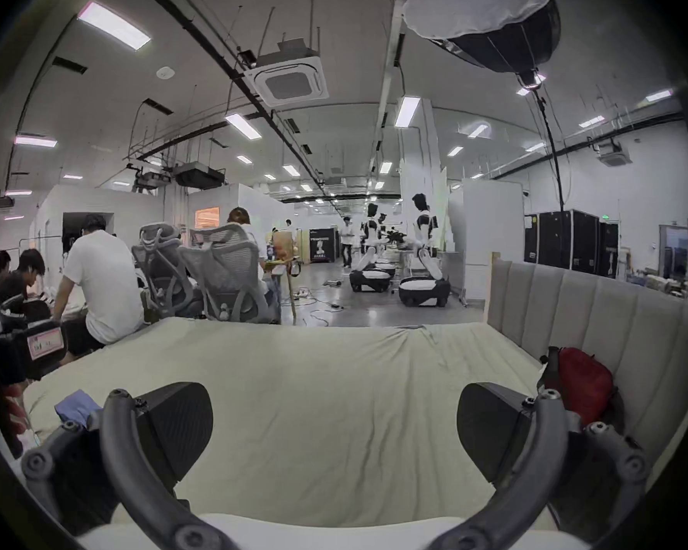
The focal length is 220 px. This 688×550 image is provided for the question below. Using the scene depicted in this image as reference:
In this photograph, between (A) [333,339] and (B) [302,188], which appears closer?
(A) [333,339]

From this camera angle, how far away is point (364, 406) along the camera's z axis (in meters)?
0.53

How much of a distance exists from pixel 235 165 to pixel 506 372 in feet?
28.18

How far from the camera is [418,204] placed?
2.82 meters

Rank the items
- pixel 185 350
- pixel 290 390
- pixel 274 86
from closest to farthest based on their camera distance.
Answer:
pixel 290 390
pixel 185 350
pixel 274 86

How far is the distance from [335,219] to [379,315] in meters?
5.33

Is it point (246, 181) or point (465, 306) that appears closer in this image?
point (465, 306)

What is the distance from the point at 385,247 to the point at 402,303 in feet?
3.92

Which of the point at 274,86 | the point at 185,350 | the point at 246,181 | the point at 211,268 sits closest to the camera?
the point at 185,350

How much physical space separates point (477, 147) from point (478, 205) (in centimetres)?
516.9

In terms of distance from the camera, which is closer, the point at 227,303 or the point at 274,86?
the point at 227,303

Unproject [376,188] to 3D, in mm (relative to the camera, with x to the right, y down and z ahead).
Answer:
(1161, -3010, 7274)

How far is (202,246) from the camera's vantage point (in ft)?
3.27

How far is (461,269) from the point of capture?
292.4 centimetres

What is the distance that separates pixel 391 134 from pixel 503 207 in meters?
4.81

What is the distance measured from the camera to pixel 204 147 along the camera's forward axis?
550.0cm

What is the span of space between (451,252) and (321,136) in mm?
5780

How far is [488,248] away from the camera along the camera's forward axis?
8.590 feet

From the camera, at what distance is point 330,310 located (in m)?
2.85

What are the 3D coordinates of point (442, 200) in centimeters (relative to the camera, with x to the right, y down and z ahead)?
(166.6, -125.9, 336.2)

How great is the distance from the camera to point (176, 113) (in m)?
3.41

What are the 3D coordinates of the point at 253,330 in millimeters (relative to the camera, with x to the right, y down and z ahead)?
(-461, 286, 1043)

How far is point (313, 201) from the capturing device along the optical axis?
746.6 centimetres
